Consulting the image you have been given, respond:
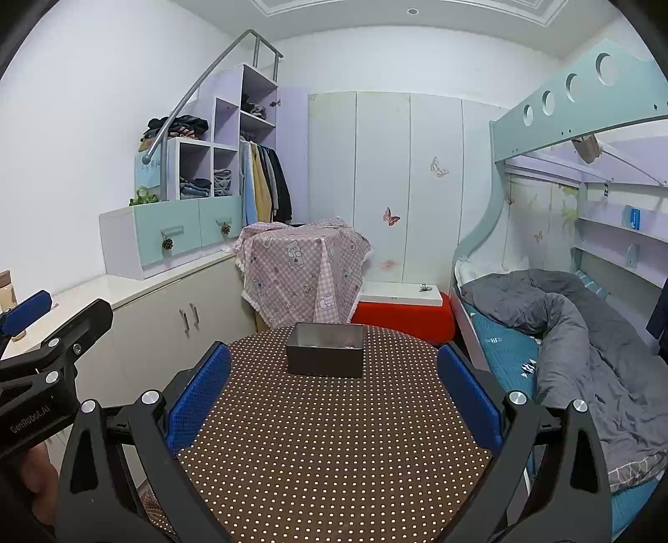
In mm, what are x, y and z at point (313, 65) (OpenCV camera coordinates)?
(-156, -1632, 1560)

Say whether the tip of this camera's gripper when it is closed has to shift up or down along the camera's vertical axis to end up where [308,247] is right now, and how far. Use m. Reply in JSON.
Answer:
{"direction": "up", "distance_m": 0.152}

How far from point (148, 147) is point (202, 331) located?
93.6 centimetres

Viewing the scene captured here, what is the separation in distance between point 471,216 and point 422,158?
0.538m

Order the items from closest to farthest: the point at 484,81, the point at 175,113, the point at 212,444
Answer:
the point at 212,444
the point at 175,113
the point at 484,81

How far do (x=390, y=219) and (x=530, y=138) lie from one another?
3.671ft

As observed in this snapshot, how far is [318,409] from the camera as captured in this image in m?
0.375

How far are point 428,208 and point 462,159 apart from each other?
456 millimetres

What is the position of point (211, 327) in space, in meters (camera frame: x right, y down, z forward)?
(-0.560, 0.257, 1.085)

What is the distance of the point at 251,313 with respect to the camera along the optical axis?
1428 millimetres

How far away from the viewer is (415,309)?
156.2 cm

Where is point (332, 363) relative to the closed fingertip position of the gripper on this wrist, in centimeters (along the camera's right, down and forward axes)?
(-0.3, 12.6, 31.2)

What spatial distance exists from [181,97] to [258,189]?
84.5 cm

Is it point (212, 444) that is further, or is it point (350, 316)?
point (350, 316)

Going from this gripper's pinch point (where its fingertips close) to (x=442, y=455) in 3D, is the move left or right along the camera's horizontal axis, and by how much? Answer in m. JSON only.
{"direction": "right", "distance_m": 0.149}

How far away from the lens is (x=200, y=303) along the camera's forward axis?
39.73 inches

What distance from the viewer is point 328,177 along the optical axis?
1807 millimetres

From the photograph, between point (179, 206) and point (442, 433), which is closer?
point (442, 433)

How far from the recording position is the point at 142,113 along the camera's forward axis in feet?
2.962

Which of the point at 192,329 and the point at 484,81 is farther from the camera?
the point at 484,81

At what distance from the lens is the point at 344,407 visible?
1.242 ft

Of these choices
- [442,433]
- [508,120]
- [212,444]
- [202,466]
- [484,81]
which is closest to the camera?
[202,466]

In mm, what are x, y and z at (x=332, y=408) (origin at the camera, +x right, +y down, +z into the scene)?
(-1, 221, 377)

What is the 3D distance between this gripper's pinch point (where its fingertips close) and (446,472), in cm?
28.7

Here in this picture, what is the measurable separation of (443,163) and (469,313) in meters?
1.037

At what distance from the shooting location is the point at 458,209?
1.649 meters

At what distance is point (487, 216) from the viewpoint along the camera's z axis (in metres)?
1.585
